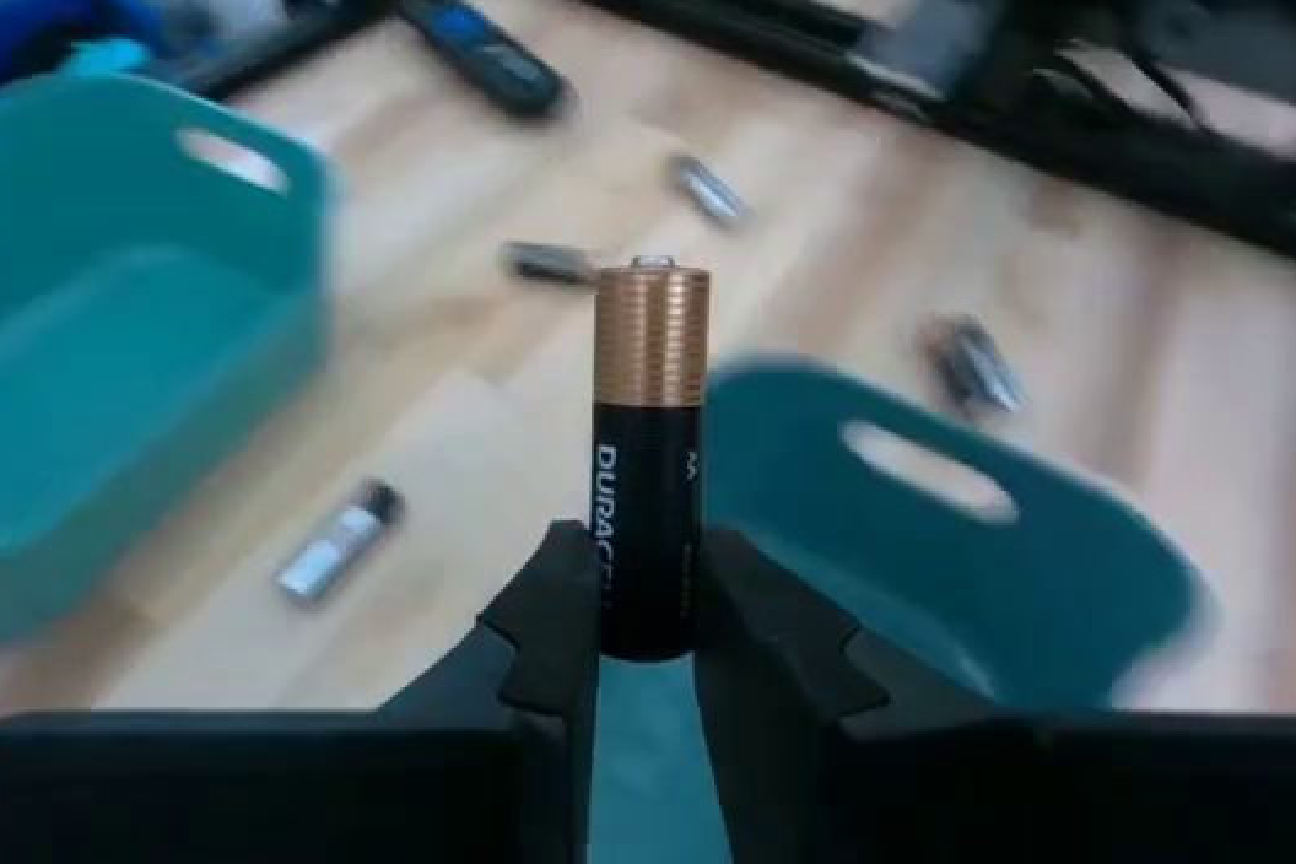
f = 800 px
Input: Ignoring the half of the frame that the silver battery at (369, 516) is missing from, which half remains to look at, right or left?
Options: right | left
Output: left
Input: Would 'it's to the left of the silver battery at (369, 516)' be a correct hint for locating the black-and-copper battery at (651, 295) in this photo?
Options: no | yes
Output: no
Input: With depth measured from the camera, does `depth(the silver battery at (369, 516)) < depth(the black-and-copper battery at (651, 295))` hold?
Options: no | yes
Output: no
